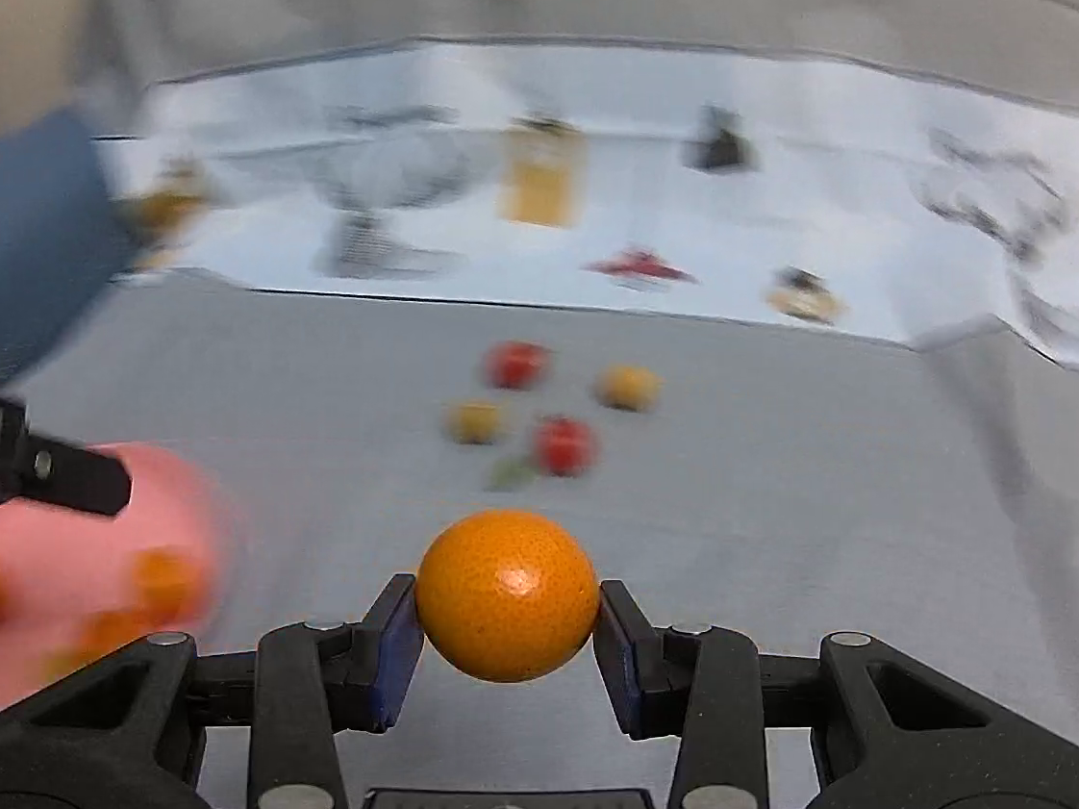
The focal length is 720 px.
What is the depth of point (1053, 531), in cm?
34.1
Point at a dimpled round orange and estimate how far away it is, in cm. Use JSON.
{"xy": [506, 594], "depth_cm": 12.3}
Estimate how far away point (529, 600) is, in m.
0.124
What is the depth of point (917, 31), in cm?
54.9
